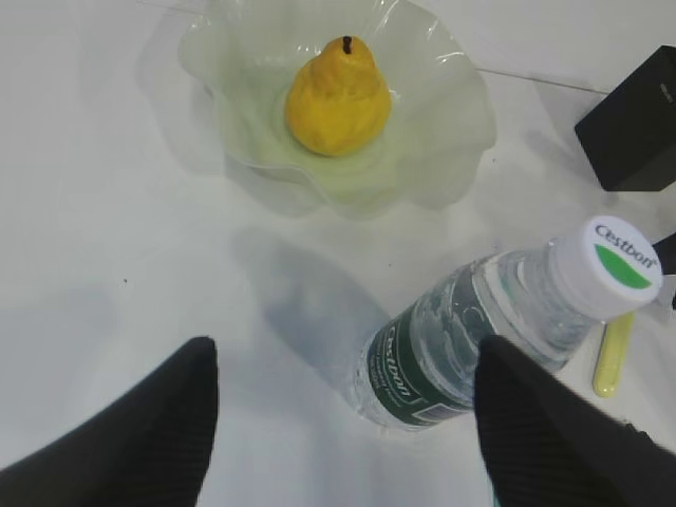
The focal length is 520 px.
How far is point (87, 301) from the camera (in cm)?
28.0
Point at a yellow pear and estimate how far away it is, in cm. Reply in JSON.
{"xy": [339, 102], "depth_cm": 33.1}
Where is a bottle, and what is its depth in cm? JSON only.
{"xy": [541, 298], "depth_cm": 18.4}
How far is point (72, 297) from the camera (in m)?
0.279
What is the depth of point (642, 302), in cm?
16.7
